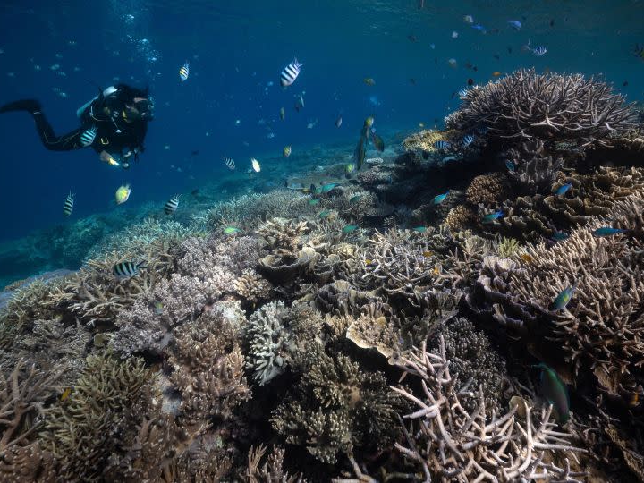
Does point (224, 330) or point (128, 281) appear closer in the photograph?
point (224, 330)

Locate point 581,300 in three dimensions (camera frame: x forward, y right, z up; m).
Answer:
(2.70, 2.44, -0.55)

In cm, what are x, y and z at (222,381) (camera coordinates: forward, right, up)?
(379, -115, -165)

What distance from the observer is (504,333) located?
3.21 m

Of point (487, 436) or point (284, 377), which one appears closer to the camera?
point (487, 436)

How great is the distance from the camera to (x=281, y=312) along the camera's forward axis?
432cm

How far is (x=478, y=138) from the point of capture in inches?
231

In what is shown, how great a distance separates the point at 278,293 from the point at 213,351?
1394 millimetres

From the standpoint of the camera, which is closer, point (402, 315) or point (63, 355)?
point (402, 315)

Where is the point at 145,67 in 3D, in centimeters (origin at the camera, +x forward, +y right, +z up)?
(6333, -3351, 3354)

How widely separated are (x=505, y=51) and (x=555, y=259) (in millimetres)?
65326

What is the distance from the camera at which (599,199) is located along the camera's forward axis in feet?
13.8

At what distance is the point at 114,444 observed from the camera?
10.7ft

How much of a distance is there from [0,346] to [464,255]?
7.28 meters

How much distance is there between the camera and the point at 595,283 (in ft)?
8.80

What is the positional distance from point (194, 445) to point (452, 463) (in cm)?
279

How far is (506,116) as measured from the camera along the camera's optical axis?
5.25 meters

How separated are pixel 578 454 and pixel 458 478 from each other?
1284 mm

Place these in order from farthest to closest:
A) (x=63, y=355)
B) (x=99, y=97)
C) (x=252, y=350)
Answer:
(x=99, y=97) → (x=63, y=355) → (x=252, y=350)

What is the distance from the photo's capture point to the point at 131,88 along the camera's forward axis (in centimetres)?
838

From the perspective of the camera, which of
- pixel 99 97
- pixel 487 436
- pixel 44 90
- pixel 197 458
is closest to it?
pixel 487 436

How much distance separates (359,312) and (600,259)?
8.84ft

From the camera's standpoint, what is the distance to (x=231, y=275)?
5.23m
